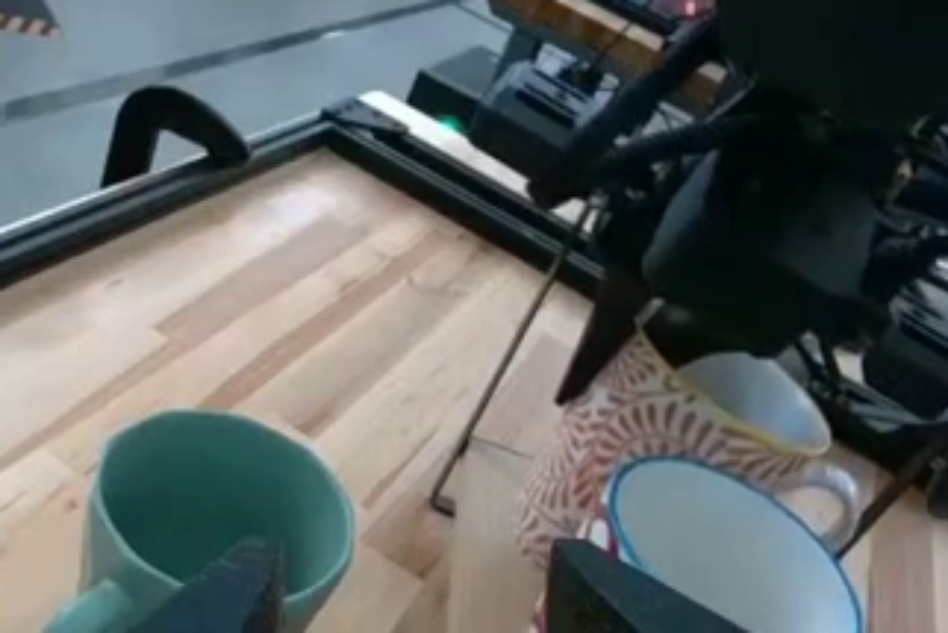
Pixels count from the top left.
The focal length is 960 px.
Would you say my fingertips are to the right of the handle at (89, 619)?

Yes

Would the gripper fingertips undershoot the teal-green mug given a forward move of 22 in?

No

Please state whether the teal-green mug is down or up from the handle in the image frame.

Up

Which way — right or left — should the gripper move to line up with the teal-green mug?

Left

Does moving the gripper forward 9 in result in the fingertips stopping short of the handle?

No

